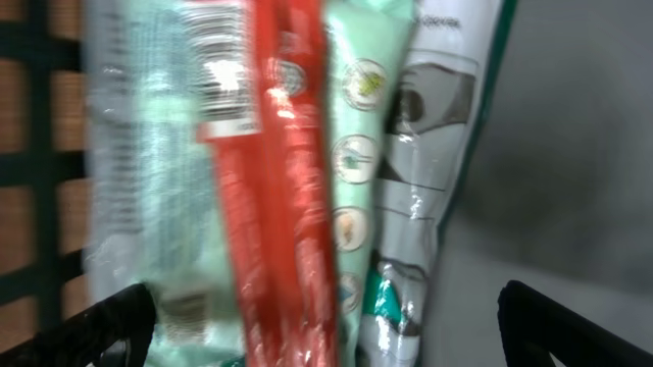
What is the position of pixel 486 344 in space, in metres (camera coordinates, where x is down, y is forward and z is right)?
(0.058, 0.119, 0.058)

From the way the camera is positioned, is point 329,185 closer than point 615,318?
Yes

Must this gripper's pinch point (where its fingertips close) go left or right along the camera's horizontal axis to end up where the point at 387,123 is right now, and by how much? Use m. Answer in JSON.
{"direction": "right", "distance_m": 0.018}

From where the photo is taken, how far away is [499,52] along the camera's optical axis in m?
0.101

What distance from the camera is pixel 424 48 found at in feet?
0.300

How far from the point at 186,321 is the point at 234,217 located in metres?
0.039

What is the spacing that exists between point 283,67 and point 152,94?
3.7 cm

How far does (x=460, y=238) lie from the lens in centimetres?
11.4

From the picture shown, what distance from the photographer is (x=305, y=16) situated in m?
0.079

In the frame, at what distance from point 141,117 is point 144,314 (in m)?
0.053

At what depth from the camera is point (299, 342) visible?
0.090 metres

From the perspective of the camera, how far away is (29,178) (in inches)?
3.90

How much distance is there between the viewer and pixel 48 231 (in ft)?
0.347

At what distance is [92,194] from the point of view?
11.3 cm

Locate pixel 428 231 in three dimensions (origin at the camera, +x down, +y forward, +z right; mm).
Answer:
(14, 100, 30)

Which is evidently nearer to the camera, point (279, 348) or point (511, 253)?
point (279, 348)

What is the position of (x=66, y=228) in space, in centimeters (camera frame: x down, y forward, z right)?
(1.5, 11.1, -8.8)

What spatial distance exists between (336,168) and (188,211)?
4.2 cm

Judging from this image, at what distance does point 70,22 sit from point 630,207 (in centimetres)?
18.4

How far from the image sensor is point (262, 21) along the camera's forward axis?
0.252 ft

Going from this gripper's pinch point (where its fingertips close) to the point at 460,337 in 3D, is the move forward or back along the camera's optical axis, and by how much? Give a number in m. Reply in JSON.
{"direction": "forward", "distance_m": 0.025}

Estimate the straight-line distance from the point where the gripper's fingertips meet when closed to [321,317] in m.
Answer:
0.007

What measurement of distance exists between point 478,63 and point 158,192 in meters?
0.097

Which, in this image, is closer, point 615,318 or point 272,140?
point 272,140

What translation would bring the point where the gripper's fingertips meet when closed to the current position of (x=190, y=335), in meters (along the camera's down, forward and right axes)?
(0.013, 0.006, -0.041)
